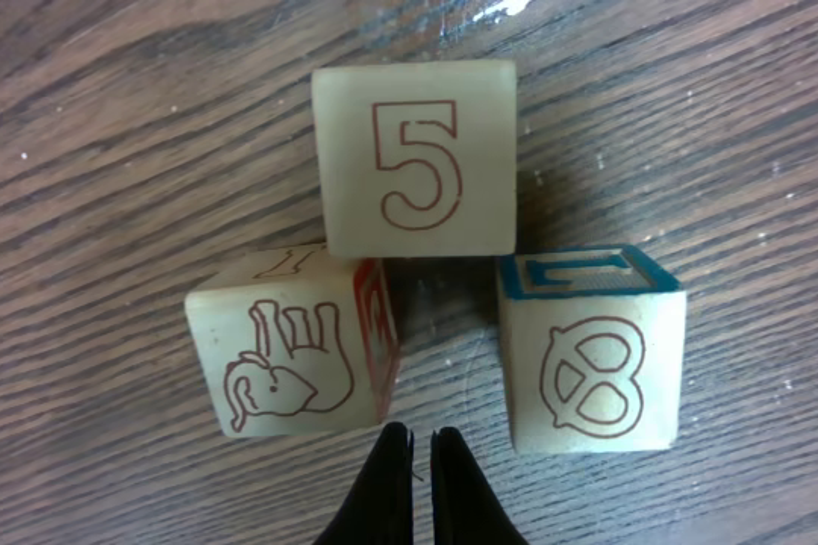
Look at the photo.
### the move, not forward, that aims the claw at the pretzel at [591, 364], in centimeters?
right 2.7 cm, up 2.3 cm

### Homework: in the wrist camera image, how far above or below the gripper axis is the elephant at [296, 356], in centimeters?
up 2.2 cm

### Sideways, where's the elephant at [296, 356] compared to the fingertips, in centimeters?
left 2.4 cm

